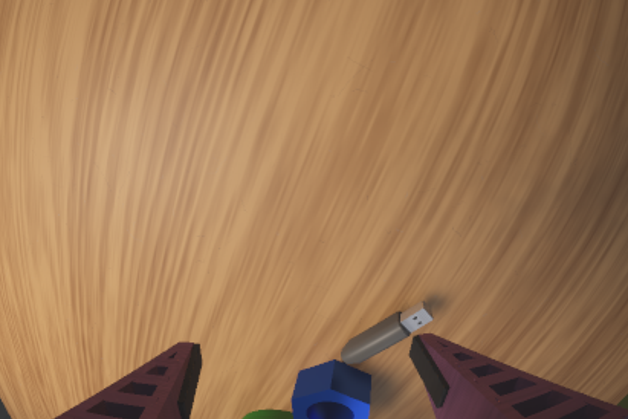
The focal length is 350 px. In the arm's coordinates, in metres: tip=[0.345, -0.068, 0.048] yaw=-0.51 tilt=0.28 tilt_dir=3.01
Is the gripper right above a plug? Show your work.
Plug: at (385, 334)
Spot straight below the gripper: (333, 244)
Offset right in the picture ≈ 0.027 m
Offset up in the picture ≈ -0.034 m
Picture right, in the arm's axes = (cos(yaw), sin(yaw)) = (cos(-0.51), sin(-0.51)) = (0.873, -0.488)
Picture up, in the arm's axes = (-sin(yaw), cos(yaw)) = (0.488, 0.873)
Move = offset right × picture right + offset up × picture up = 0.027 × (0.873, -0.488) + (-0.034) × (0.488, 0.873) = (0.007, -0.043) m
New position = tip + move = (0.345, -0.068) + (0.007, -0.043) = (0.352, -0.111) m
Distance to move = √(0.007² + (-0.043)²) = 0.044 m
Lined up (within 0.02 m)? 0.044 ≥ 0.02, so no
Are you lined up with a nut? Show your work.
Nut: at (332, 387)
Spot straight below the gripper: (333, 244)
Offset right in the picture ≈ 0.008 m
Offset up in the picture ≈ -0.065 m
Picture right, in the arm's axes = (cos(yaw), sin(yaw)) = (cos(-0.51), sin(-0.51)) = (0.873, -0.488)
Picture up, in the arm's axes = (-sin(yaw), cos(yaw)) = (0.488, 0.873)
Move = offset right × picture right + offset up × picture up = 0.008 × (0.873, -0.488) + (-0.065) × (0.488, 0.873) = (-0.025, -0.061) m
New position = tip + move = (0.345, -0.068) + (-0.025, -0.061) = (0.320, -0.129) m
Distance to move = √((-0.025)² + (-0.061)²) = 0.066 m
Lined up (within 0.02 m)? 0.066 ≥ 0.02, so no
